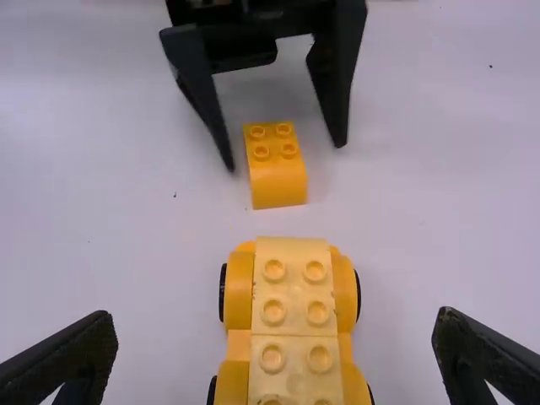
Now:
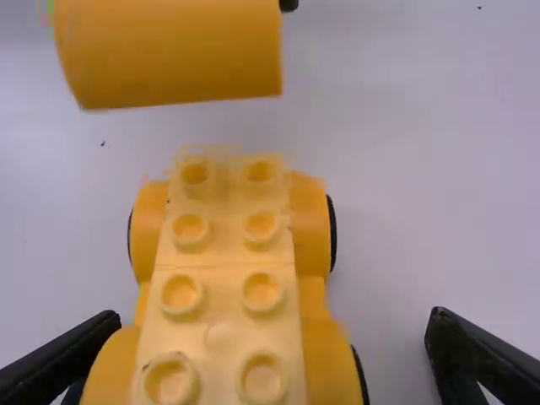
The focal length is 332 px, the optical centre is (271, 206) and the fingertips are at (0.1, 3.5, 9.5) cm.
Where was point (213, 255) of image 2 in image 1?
[288, 329]
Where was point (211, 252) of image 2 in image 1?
[287, 327]
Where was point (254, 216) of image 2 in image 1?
[312, 303]
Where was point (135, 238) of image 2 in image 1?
[228, 299]
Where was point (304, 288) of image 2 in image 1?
[341, 345]
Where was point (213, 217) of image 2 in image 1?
[286, 302]
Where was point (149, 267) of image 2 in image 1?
[240, 324]
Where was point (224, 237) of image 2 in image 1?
[294, 316]
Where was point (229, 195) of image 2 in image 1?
[294, 285]
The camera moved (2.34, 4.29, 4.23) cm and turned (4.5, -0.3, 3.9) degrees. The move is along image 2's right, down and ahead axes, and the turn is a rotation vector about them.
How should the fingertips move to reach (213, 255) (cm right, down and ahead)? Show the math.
Match in image 1: (288, 329)
Lens distortion: small
Corrected for the turn = (288, 329) rotated by (-4.5, 0.3, -3.9) degrees = (300, 358)
Parallax in y = 358 − 255 = 103 px
Pixels from centre = 358 − 206 = 152 px
Depth = (focal length × move down − pixels from centre × move ahead) / parallax = (332 × 4.29 − 152 × 4.23) / 103 = (1424.28 − 642.96) / 103 = 781.32 / 103 = 7.6 cm
Right of the camera = (x − centre x) × depth / focal length = (213 − 271) × 7.6 / 332 = -1.3 cm
Down from the camera = (y − centre y) × depth / focal length = (255 − 206) × 7.6 / 332 = 1.1 cm
Offset = (right, down, depth) − fingertips = (-1.3, 1.1, 7.6) − (0.1, 3.5, 9.5) = (-1.4, -2.4, -1.9) cm
Between the fingers? no
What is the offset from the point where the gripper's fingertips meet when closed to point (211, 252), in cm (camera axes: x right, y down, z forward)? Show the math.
Match in image 1: (287, 327)
Lens distortion: small
Corrected for the turn = (287, 327) rotated by (-4.5, 0.3, -3.9) degrees = (299, 356)
Parallax in y = 356 − 252 = 104 px
Pixels from centre = 356 − 206 = 150 px
Depth = (focal length × move down − pixels from centre × move ahead) / parallax = (332 × 4.29 − 150 × 4.23) / 104 = (1424.28 − 634.5) / 104 = 789.78 / 104 = 7.6 cm
Right of the camera = (x − centre x) × depth / focal length = (211 − 271) × 7.6 / 332 = -1.4 cm
Down from the camera = (y − centre y) × depth / focal length = (252 − 206) × 7.6 / 332 = 1.1 cm
Offset = (right, down, depth) − fingertips = (-1.4, 1.1, 7.6) − (0.1, 3.5, 9.5) = (-1.5, -2.4, -1.9) cm
Between the fingers? no
